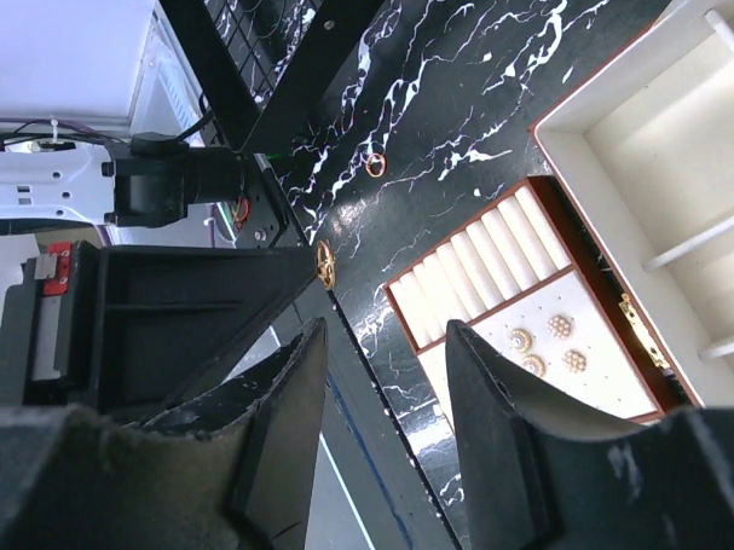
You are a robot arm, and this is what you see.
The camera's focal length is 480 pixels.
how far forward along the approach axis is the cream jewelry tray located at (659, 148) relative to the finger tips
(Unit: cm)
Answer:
12.6 cm
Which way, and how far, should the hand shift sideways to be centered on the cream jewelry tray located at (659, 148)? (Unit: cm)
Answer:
right by 14.4 cm
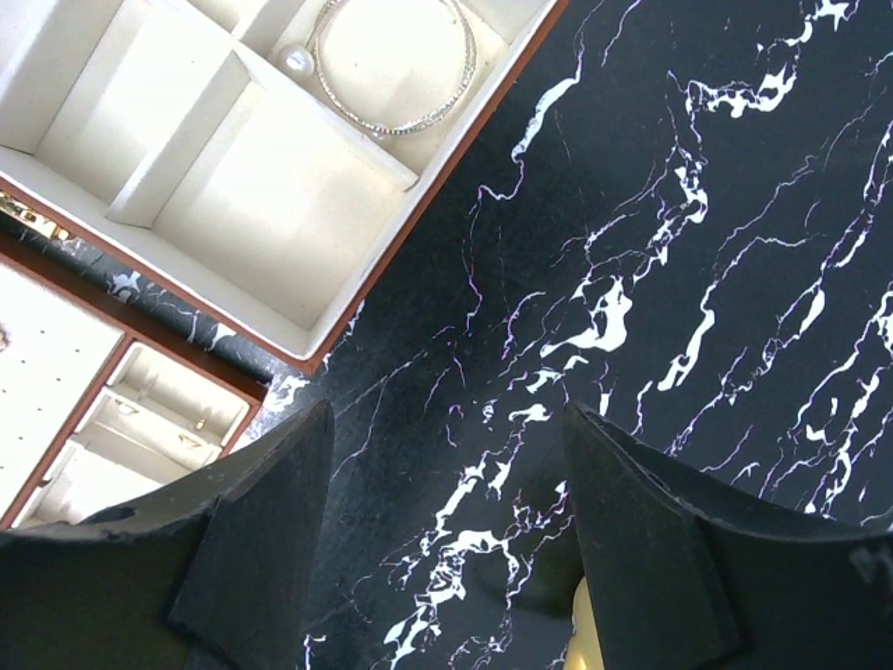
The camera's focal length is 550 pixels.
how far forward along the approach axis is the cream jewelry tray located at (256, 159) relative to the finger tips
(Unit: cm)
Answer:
13.1 cm
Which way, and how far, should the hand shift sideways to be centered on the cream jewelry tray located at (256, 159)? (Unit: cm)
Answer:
left by 8.3 cm
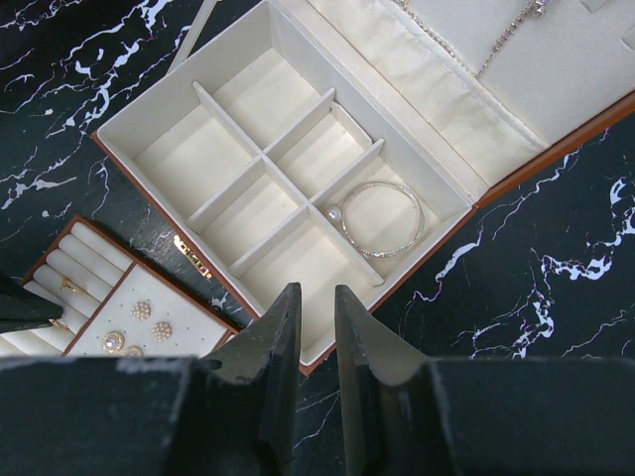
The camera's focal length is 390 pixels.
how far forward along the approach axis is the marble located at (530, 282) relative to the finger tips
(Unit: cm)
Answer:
11.0 cm
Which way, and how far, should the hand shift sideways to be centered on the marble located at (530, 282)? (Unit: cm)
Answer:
right by 18.6 cm
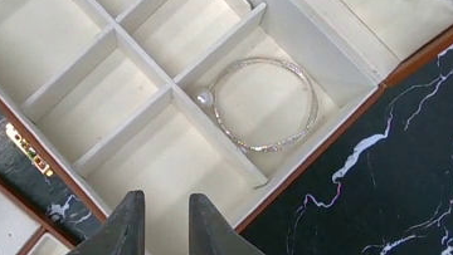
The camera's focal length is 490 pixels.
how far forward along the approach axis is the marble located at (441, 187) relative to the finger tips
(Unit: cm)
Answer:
11.0 cm
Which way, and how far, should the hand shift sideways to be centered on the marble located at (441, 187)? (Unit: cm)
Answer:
right by 18.8 cm
